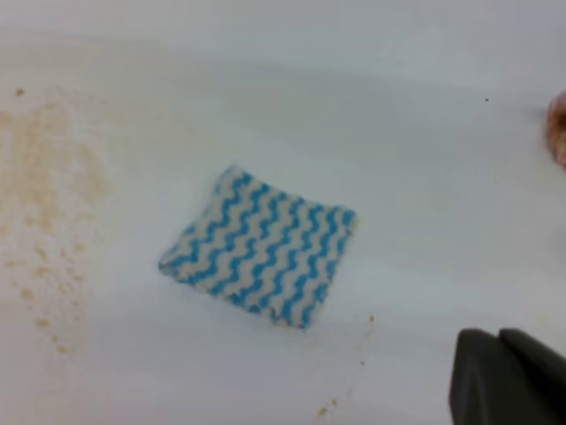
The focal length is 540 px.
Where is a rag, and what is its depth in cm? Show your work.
Location: (261, 256)
Edges: (197, 217), (333, 275)
Size in the image = sqrt((333 - 197)^2 + (275 - 217)^2) = 148 px
Real size ≈ 9.8 cm
Distance = focal length * real size / size in the image = 540 * 9.8 / 148 = 35.8 cm
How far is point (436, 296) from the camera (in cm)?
32.4
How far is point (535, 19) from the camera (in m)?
0.495
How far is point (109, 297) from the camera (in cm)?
29.9
